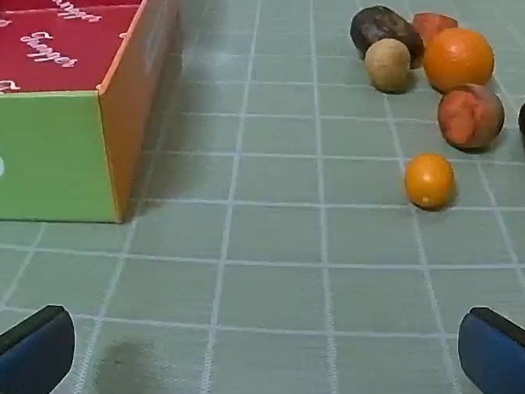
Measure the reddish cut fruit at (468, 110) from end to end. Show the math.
Actual size ~ 3.1 cm
Edges: (460, 85), (482, 149)
Size in pixels = sqrt((482 - 460)**2 + (149 - 85)**2) = 68 px
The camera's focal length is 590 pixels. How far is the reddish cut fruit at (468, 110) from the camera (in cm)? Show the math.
Depth = focal length * actual size / size in pixels = 590 * 3.1 / 68 = 26.9 cm
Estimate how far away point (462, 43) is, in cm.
29.5
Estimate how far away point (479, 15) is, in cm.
41.5
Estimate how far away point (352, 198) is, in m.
0.241
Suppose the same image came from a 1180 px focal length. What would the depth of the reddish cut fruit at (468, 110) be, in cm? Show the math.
Depth = focal length * actual size / size in pixels = 1180 * 3.1 / 68 = 53.8 cm
